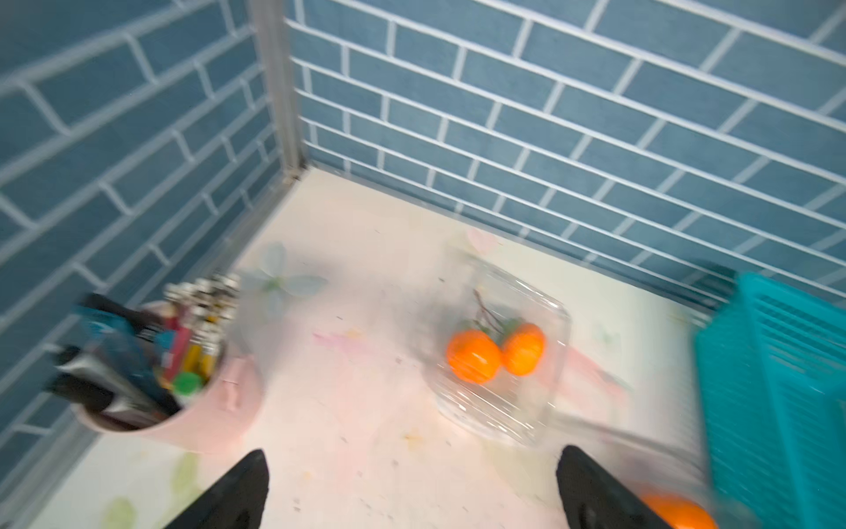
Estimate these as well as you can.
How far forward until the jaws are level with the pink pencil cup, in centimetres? 10.3 cm
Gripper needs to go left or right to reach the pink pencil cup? left
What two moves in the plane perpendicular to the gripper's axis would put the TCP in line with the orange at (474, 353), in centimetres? 6.8 cm to the right, 12.7 cm down
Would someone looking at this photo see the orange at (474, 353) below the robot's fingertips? no
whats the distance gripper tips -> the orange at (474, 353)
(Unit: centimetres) 24.6 cm
